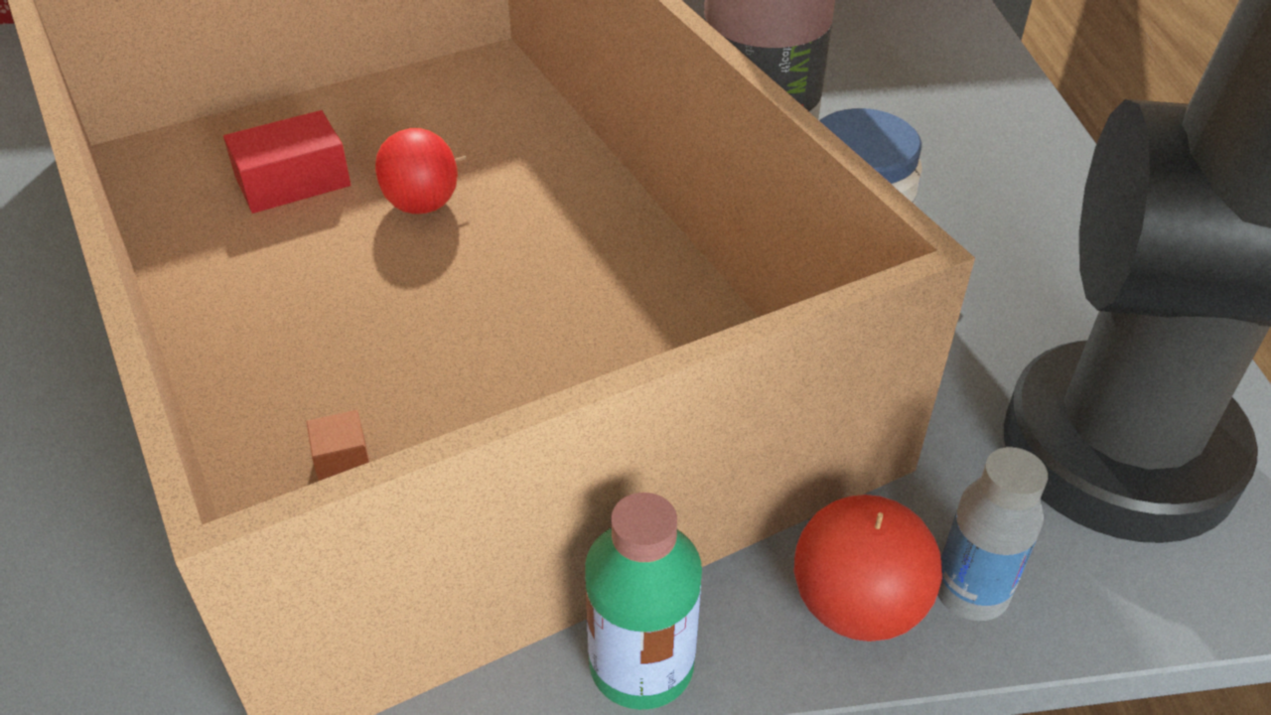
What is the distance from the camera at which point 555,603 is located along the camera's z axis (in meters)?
0.603

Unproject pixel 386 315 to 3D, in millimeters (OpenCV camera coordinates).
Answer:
(-172, -29, 796)

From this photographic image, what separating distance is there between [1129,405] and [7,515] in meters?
0.649

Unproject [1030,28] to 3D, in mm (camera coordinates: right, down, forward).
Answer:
(429, -357, 1246)

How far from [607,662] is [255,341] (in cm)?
35.8

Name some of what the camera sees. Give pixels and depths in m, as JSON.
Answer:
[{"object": "box", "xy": [287, 161], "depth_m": 0.860}, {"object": "bottle", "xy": [993, 535], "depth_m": 0.579}]

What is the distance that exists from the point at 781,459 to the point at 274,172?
467 mm

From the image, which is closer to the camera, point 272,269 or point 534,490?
point 534,490

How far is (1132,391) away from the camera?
2.072 feet

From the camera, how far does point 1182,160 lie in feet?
1.761

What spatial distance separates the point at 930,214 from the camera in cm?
88.5

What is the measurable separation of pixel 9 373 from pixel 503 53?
0.501 m

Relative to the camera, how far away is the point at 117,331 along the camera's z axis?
542 millimetres

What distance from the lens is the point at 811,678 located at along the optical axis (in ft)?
1.982

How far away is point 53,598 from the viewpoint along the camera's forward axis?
2.087ft

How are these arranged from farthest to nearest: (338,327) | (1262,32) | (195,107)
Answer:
(195,107)
(338,327)
(1262,32)

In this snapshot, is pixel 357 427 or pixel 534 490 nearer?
pixel 534 490

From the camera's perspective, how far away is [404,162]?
83.0 centimetres
